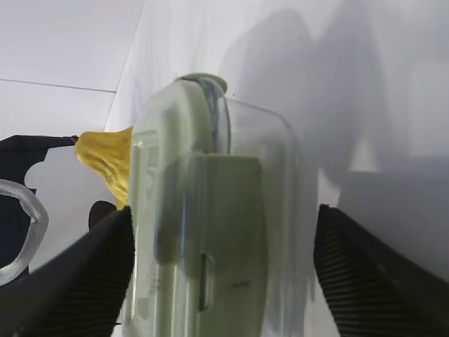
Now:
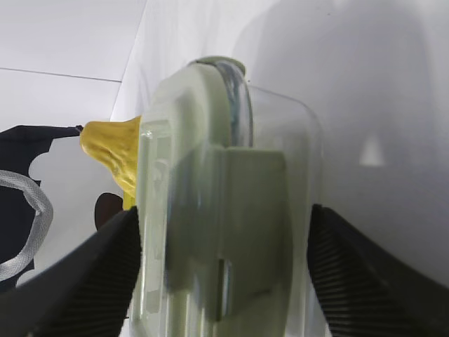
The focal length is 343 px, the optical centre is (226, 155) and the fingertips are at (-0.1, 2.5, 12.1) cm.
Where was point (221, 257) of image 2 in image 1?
[203, 252]
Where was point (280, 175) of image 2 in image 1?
[256, 178]
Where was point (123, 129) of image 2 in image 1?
[116, 139]
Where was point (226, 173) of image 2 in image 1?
[209, 176]
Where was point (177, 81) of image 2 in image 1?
[164, 95]
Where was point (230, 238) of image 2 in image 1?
[212, 233]
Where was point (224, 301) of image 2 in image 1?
[206, 292]
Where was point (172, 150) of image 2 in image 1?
[160, 158]
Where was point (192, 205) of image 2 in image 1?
[178, 207]
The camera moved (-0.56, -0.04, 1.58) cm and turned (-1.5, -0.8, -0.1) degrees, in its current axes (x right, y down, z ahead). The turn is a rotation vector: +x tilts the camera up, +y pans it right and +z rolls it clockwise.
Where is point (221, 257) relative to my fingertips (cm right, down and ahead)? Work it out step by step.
Match in image 1: (203, 252)
Lens distortion: small
With the camera's turn undone = (203, 252) rotated by (1.5, 0.8, 0.1) degrees = (208, 242)
Shift in y = 242 - 257 = -15 px
Pixels from centre = 242 - 155 = 87 px
Depth = (focal length * move down - pixels from centre * move ahead) / shift = (343 * (-0.04) - 87 * 1.58) / (-15) = (-13.72 - 137.46) / (-15) = -151.18 / (-15) = 10.1 cm
Right of the camera = (x - centre x) * depth / focal length = (221 - 226) * 10.1 / 343 = -0.1 cm
Down from the camera = (y - centre y) * depth / focal length = (257 - 155) * 10.1 / 343 = 3.0 cm
Offset = (right, down, depth) - fingertips = (-0.1, 3.0, 10.1) - (-0.1, 2.5, 12.1) = (0.0, 0.5, -2.0) cm
Between the fingers? yes
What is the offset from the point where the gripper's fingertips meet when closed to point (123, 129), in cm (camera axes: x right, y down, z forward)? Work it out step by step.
Match in image 1: (116, 139)
Lens distortion: small
With the camera's turn undone = (116, 139) rotated by (1.5, 0.8, 0.1) degrees = (121, 130)
Shift in x = 121 - 123 = -2 px, too small to triangulate
Depth by eye ~ 27.1 cm
Right of the camera = (x - centre x) * depth / focal length = (123 - 226) * 27.1 / 343 = -8.1 cm
Down from the camera = (y - centre y) * depth / focal length = (129 - 155) * 27.1 / 343 = -2.1 cm
Offset = (right, down, depth) - fingertips = (-8.1, -2.1, 27.1) - (-0.1, 2.5, 12.1) = (-8.0, -4.6, 15.0) cm
Between the fingers? no
